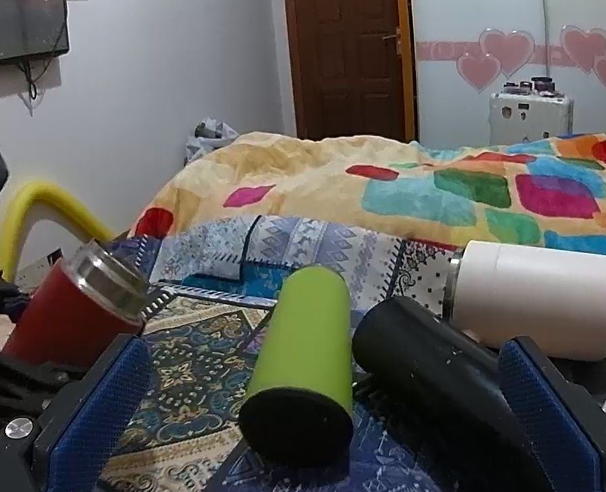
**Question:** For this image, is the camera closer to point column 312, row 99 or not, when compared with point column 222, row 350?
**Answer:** no

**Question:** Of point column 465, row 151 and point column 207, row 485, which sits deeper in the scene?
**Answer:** point column 465, row 151

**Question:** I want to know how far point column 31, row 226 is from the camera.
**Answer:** 1.197 m

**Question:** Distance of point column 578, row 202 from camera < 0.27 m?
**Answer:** no

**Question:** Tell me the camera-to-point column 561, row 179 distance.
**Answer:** 0.705 m

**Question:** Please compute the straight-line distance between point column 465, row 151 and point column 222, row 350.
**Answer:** 0.942 m

